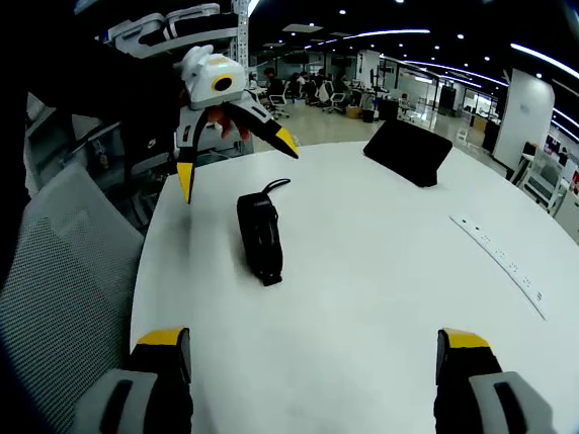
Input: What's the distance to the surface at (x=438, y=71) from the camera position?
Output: 157.2 in
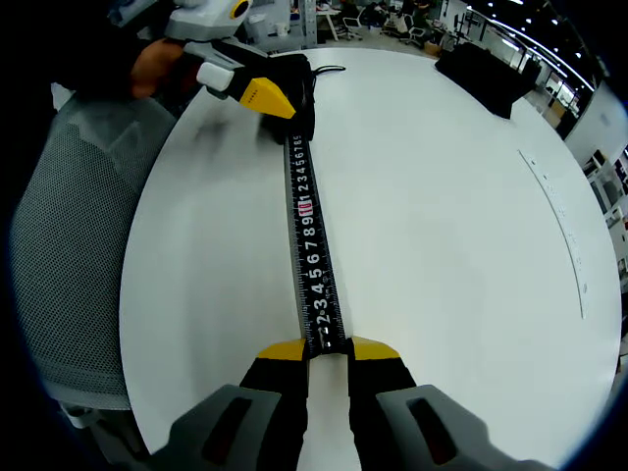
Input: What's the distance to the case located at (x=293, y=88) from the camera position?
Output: 6.0 in
